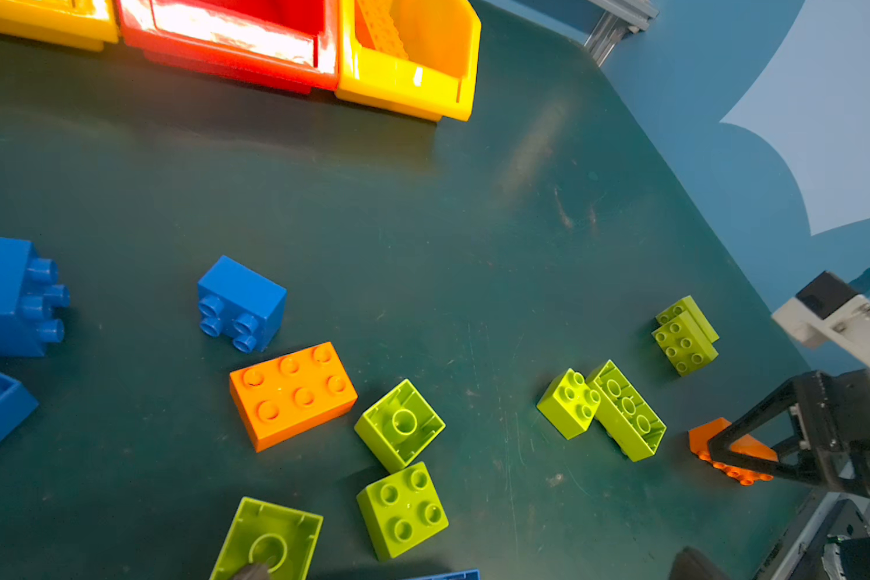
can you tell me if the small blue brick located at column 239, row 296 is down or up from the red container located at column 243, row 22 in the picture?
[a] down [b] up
a
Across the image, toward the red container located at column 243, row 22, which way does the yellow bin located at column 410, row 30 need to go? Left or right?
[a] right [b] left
b
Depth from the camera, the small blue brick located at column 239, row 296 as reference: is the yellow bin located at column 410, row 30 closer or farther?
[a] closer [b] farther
b
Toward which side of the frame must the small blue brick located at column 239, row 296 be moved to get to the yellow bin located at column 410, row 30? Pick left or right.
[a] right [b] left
a
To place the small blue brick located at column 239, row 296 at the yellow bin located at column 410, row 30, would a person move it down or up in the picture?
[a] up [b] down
a
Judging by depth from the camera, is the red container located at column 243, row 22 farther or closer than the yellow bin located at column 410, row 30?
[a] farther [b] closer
b
